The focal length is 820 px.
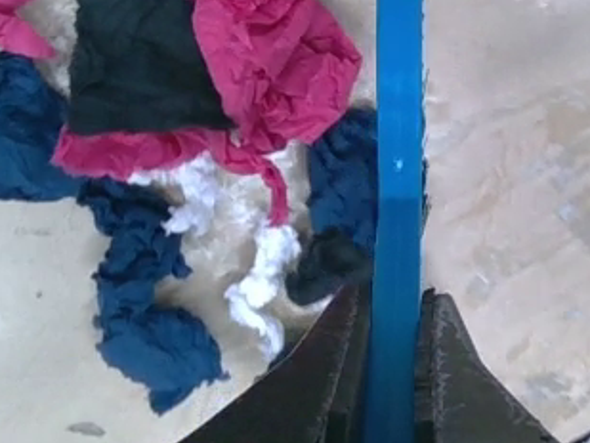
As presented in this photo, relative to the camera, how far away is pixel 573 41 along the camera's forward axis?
31.7 cm

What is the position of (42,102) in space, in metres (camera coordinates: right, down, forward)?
(-0.084, -0.041, 0.297)

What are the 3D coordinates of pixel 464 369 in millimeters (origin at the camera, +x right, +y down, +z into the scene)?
(21, 18, 101)

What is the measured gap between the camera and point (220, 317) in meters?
0.35

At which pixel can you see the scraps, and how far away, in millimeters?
(270,44), 273 millimeters

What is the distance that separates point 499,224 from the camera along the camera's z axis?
1.141ft

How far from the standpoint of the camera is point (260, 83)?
0.28m

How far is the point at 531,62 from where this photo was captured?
1.046 feet

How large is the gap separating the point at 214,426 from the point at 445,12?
24.9cm

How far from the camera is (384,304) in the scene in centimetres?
12.9

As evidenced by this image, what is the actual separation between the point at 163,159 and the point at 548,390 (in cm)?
22.1

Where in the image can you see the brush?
(398, 83)

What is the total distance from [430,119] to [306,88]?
6.3 centimetres

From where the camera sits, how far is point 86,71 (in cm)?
28.4

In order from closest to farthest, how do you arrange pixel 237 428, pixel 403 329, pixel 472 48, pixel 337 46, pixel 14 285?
pixel 237 428 < pixel 403 329 < pixel 337 46 < pixel 472 48 < pixel 14 285

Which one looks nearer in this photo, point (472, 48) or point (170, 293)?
point (472, 48)

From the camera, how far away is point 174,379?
340 mm

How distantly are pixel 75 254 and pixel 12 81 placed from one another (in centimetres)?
7.6

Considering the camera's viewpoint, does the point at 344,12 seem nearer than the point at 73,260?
Yes
